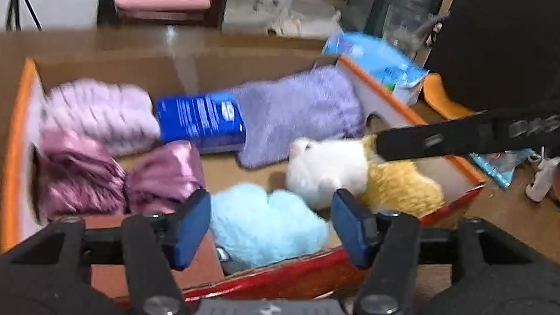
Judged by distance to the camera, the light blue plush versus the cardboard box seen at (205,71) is closer.
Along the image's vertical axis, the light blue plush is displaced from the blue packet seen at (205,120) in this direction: down.
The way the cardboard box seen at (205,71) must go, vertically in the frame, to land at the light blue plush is down.
